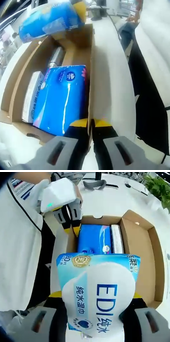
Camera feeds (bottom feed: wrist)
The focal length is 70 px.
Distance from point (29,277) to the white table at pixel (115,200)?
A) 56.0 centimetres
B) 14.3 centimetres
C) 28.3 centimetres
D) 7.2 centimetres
A
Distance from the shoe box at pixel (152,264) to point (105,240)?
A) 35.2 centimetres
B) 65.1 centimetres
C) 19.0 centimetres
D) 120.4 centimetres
C
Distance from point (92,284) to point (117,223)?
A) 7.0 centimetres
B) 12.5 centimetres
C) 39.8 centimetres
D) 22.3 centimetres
D
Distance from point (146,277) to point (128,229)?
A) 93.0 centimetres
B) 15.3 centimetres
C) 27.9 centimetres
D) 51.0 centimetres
B
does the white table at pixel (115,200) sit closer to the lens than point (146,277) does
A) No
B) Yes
A
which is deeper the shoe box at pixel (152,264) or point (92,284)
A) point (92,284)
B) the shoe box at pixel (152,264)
B
